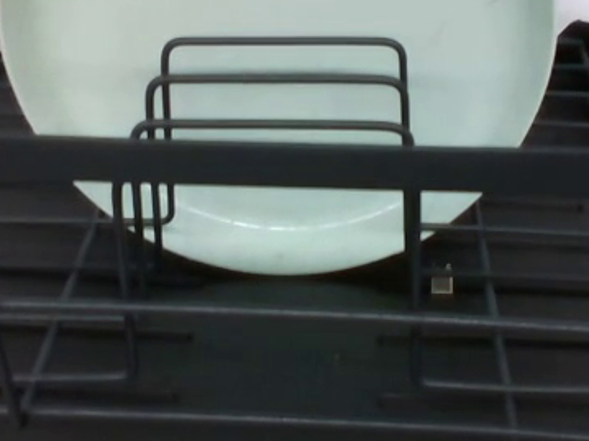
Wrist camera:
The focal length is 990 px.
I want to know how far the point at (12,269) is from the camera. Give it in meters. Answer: 0.39 meters
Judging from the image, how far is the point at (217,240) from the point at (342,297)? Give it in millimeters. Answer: 52 millimeters
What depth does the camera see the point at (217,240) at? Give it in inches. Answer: 15 inches
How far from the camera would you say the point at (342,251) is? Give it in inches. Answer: 15 inches
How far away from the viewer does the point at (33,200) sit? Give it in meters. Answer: 0.42 meters
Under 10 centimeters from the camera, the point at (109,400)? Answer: no
